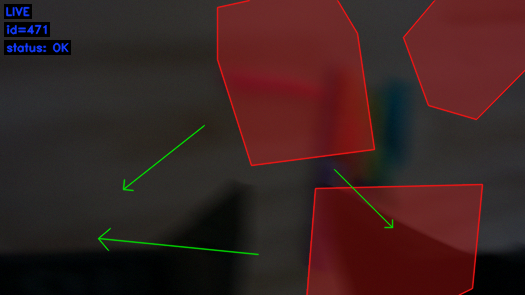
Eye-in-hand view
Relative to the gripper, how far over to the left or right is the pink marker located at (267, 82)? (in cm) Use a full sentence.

The horizontal offset in the image from the tool tip to the pink marker located at (267, 82) is 0.9 centimetres left.

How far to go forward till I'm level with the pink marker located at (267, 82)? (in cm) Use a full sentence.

Moving straight along its axis, the tool tip reaches the level of the pink marker located at (267, 82) after 11.4 centimetres.

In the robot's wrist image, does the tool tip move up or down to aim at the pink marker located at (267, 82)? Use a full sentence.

In the wrist camera image, pointing straight at the pink marker located at (267, 82) requires the gripper to move up.

